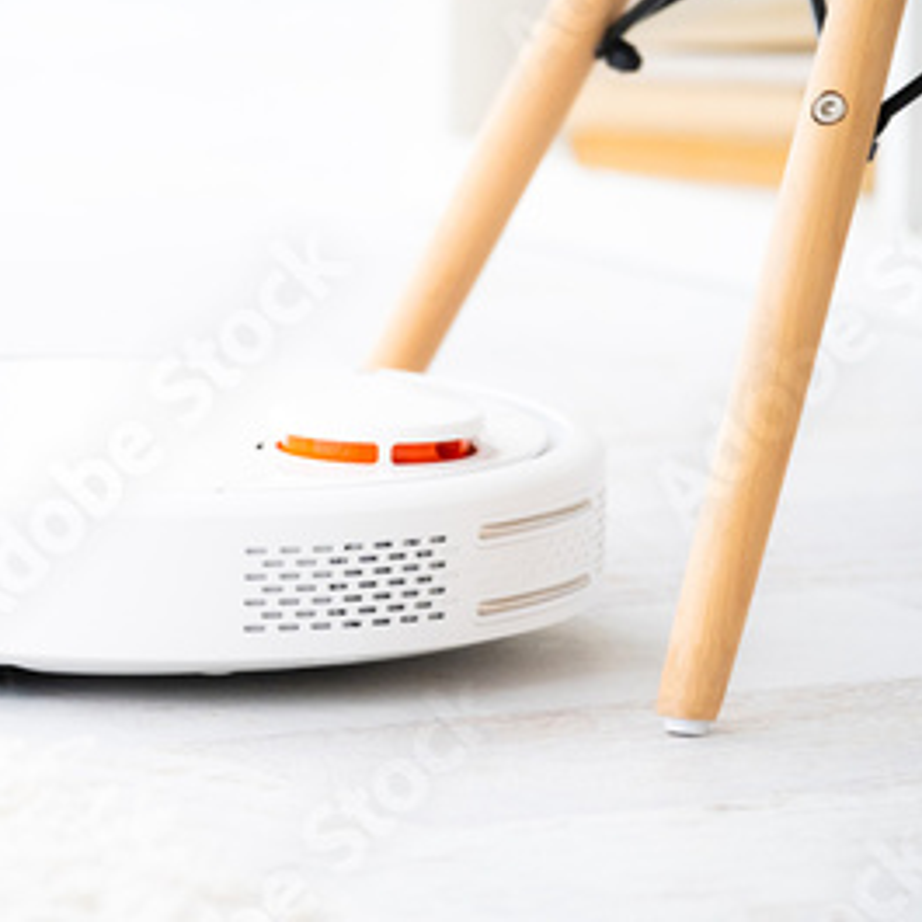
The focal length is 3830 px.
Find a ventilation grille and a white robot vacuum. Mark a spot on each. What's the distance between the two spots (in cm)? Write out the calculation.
Ventilation grille: at (346, 586), depth: about 141.4 cm
White robot vacuum: at (137, 513), depth: about 140.2 cm
Offset across the image: about 8.2 cm
Depth offset = 141.4 - 140.2 = 1.2 cm
Straight-line distance = sqrt(offset across the image^2 + depth offset^2) = sqrt(8.2^2 + 1.2^2) = 8.3 cm
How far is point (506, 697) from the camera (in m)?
1.438
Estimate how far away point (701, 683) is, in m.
1.376
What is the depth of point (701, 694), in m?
1.377
